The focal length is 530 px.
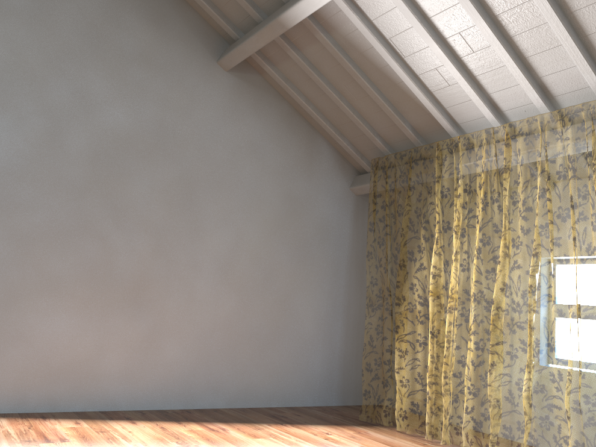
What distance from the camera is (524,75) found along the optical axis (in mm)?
3919

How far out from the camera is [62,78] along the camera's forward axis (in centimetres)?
436

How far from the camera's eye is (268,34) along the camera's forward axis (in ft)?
14.8

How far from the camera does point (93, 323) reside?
14.2ft

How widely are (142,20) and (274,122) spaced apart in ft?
5.16

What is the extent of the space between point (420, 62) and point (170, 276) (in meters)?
2.81

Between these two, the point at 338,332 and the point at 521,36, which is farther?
the point at 338,332

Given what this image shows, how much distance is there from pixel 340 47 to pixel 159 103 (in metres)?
1.69

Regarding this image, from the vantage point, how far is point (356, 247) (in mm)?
6028

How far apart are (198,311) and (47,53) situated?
8.23ft

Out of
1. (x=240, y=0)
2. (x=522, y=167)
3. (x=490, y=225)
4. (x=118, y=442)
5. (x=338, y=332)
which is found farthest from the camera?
(x=490, y=225)

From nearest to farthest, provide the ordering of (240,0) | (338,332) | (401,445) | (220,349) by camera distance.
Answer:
(401,445) → (240,0) → (220,349) → (338,332)

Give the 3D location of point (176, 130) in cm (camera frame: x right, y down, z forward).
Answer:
(-112, -85, 489)

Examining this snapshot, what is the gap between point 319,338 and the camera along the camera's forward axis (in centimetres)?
562

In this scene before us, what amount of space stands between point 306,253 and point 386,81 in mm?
1939

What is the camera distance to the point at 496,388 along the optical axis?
19.2 metres

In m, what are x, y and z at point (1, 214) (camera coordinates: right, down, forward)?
(-2.24, -0.07, 4.02)

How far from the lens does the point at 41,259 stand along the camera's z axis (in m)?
4.15

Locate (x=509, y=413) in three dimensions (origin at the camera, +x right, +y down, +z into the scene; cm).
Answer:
(474, 426, 1201)

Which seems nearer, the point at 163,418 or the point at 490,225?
the point at 163,418

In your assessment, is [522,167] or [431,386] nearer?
[522,167]

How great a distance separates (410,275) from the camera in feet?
50.1

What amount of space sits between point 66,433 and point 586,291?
1094 cm
